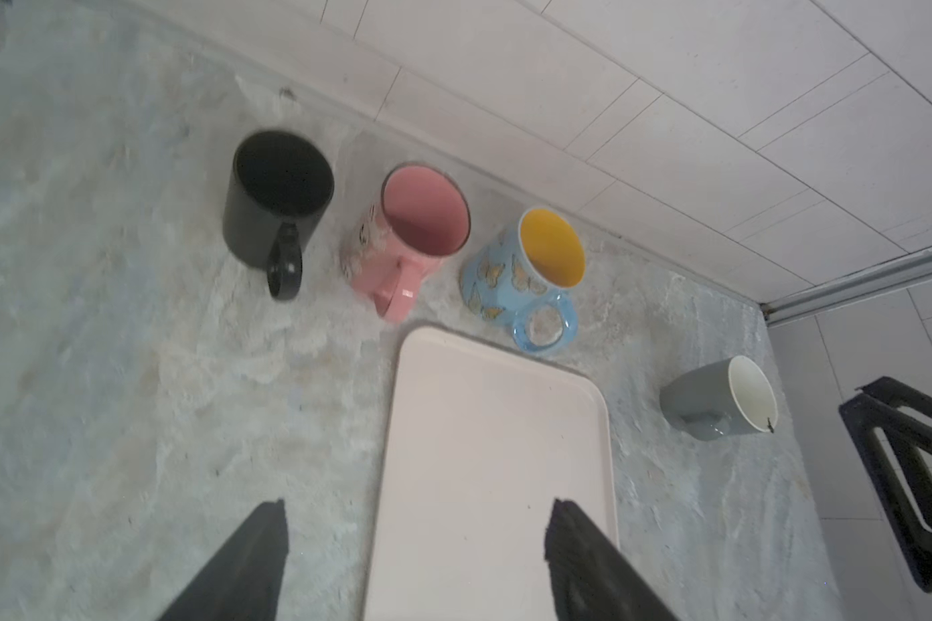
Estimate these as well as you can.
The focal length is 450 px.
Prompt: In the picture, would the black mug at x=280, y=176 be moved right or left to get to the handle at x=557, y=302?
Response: Right

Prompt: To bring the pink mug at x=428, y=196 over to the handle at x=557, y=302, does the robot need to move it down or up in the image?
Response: Down

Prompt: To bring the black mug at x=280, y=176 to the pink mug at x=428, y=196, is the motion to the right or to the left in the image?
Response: Right

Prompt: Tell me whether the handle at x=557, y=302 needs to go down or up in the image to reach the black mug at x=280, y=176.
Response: Up

